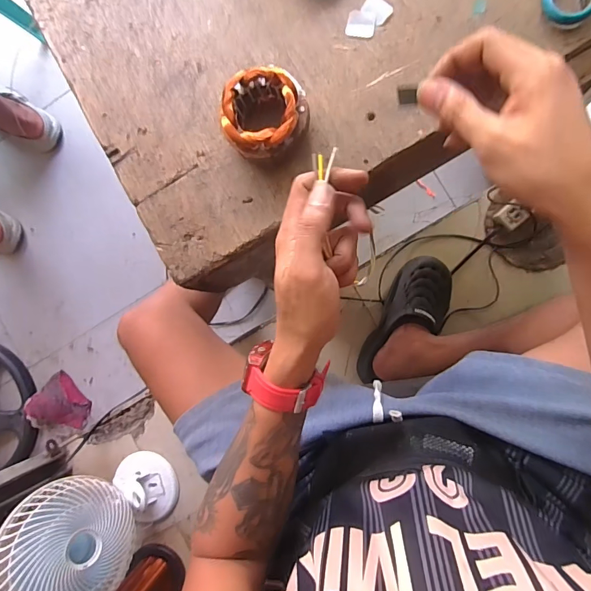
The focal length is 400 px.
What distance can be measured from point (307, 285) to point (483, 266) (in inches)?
25.05

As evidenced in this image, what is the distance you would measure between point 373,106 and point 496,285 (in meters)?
0.556

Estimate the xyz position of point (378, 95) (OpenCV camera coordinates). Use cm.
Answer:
(7.3, -17.5, 36.0)

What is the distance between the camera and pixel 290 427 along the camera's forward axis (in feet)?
1.091

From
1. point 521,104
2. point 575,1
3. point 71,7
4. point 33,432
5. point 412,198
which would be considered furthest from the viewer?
point 33,432

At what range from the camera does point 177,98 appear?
0.392 meters

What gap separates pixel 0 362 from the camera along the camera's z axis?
46.23 inches

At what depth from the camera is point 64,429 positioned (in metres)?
1.124

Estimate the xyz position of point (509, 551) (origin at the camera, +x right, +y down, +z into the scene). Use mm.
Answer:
(155, 185, 282)

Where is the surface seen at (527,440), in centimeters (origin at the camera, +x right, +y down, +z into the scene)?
(24.6, 15.4, 41.8)

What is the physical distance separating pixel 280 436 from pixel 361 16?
1.215ft

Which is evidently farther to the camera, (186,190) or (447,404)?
(447,404)

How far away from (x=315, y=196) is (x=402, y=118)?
0.452 ft

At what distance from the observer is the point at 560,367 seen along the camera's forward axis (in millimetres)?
438

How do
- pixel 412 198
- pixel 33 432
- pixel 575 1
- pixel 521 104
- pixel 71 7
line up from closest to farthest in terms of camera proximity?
pixel 521 104 < pixel 575 1 < pixel 71 7 < pixel 412 198 < pixel 33 432

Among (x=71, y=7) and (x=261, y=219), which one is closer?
(x=261, y=219)

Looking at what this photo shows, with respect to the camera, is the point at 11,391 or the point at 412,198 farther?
the point at 11,391

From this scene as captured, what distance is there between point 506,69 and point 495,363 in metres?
0.329

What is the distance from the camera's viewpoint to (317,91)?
36.9cm

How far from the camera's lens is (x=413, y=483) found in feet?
1.078

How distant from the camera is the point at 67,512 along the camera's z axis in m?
0.666

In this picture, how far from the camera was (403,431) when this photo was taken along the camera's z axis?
1.372 ft

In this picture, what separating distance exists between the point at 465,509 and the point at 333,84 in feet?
1.254
